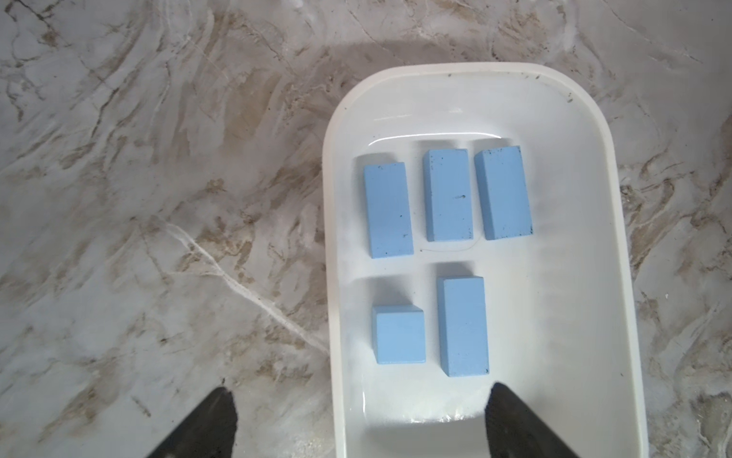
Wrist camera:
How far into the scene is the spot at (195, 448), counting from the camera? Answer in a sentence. The spot at (195, 448) has a depth from the camera of 75 millimeters.
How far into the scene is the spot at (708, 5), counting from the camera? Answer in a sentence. The spot at (708, 5) has a depth from the camera of 267 millimeters.
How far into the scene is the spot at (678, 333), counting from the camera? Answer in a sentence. The spot at (678, 333) has a depth from the camera of 251 millimeters.
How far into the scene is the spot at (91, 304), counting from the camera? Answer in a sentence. The spot at (91, 304) has a depth from the camera of 218 millimeters.
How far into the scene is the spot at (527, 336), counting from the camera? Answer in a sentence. The spot at (527, 336) has a depth from the camera of 237 millimeters.
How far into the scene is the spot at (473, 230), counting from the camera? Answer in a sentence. The spot at (473, 230) has a depth from the camera of 237 millimeters.
